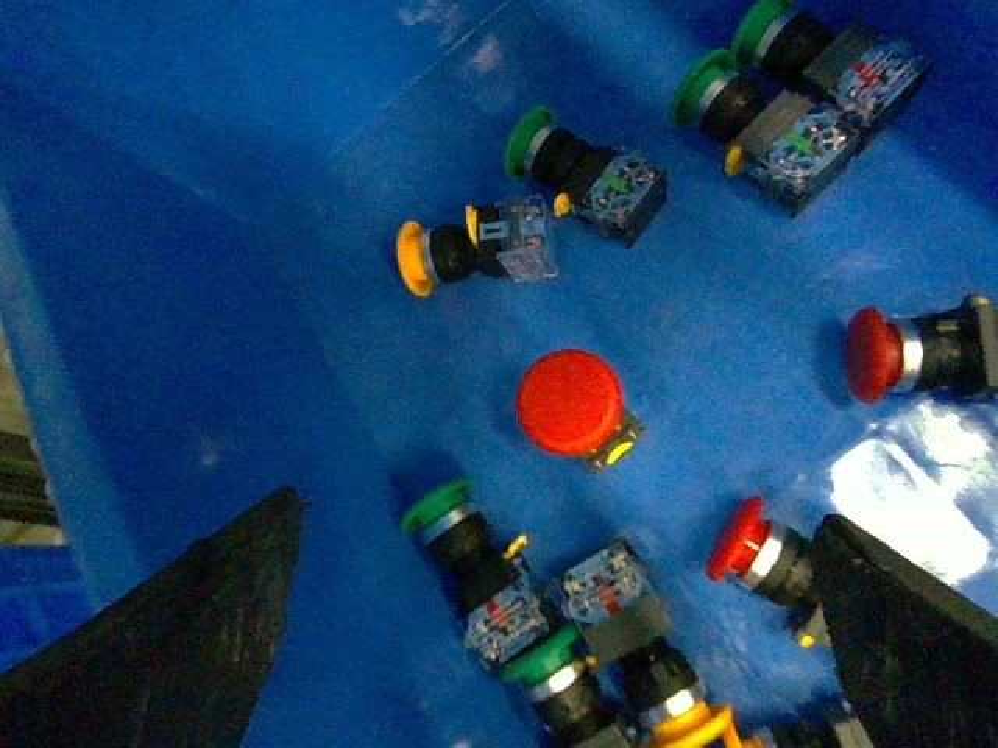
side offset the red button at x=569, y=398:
1.5 centimeters to the right
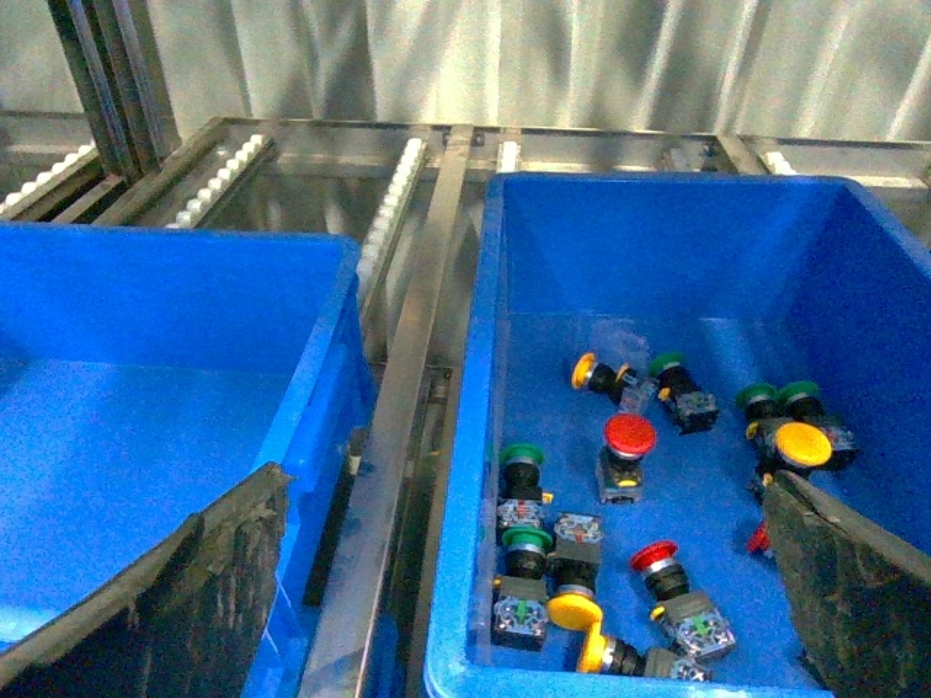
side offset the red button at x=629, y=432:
12.6 centimeters to the right
